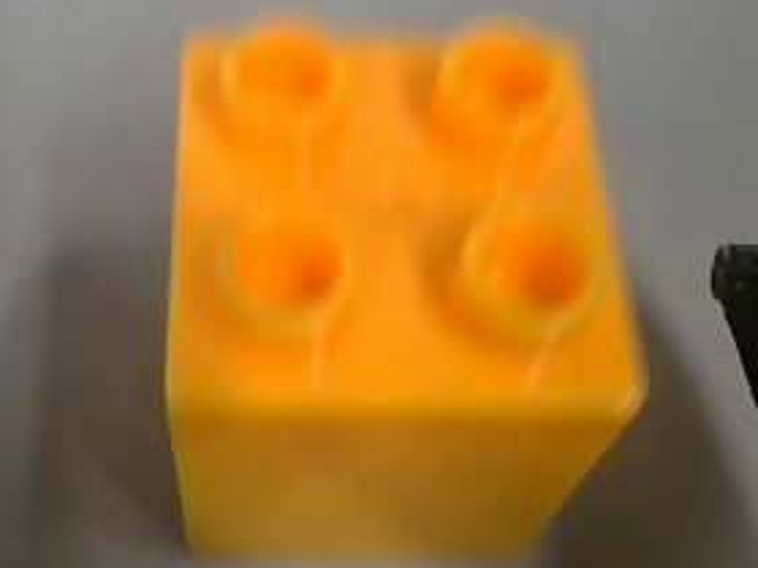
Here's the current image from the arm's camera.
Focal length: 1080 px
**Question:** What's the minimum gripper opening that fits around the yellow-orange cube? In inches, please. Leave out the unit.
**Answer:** 1.3

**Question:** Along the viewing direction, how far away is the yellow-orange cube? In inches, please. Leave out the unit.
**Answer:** 2.9

